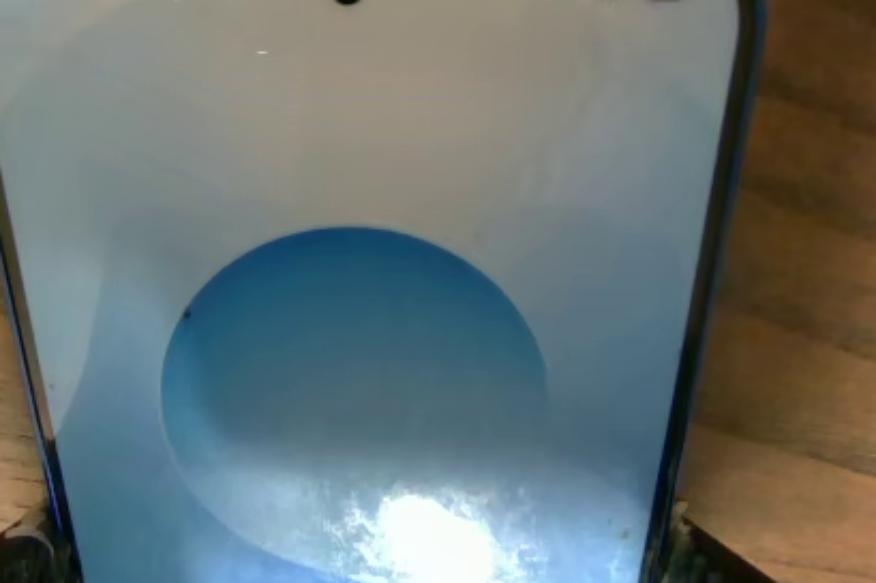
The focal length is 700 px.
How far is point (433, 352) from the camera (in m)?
0.078
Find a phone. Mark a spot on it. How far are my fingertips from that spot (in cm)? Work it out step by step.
Where the fingertips would meet: at (362, 558), depth ~ 9.5 cm
Phone: at (356, 142), depth ~ 7.0 cm
Ahead = object depth - fingertip depth = 7.0 - 9.5 = -2.5 cm
Right of the fingertips ~ 0.0 cm
Down from the fingertips ~ -5.1 cm
Distance = sqrt(ahead**2 + right**2 + down**2) = sqrt((-2.5)**2 + 0.0**2 + (-5.1)**2) = 5.7 cm
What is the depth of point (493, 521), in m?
0.086
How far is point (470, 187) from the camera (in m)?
0.071
